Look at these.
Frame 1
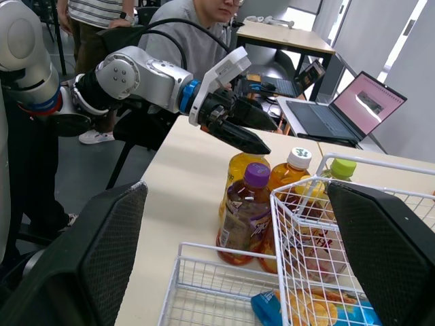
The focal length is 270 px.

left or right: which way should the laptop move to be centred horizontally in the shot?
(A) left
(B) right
A
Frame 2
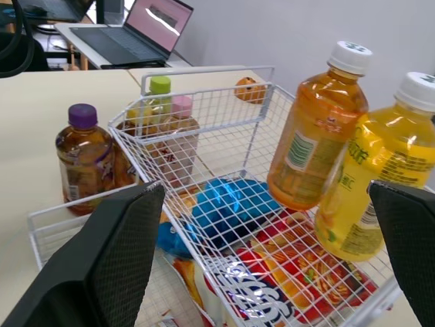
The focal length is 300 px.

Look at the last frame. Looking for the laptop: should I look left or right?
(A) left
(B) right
A
